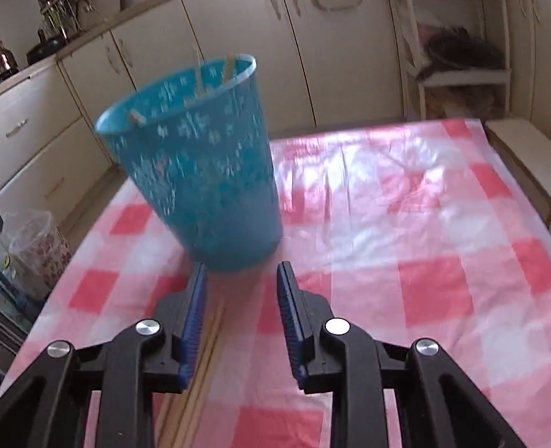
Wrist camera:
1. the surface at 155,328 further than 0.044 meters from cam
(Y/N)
Y.
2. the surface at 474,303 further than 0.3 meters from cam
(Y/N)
N.
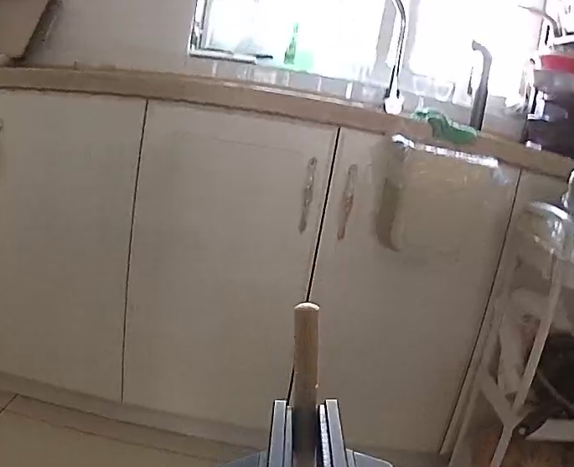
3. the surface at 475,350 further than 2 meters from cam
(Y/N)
N.
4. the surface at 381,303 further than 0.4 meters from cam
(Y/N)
Y.
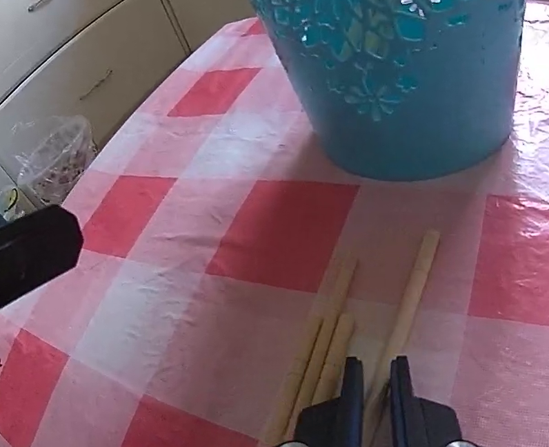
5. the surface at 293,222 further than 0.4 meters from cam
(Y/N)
N.
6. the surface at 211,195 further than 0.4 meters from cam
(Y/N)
N.
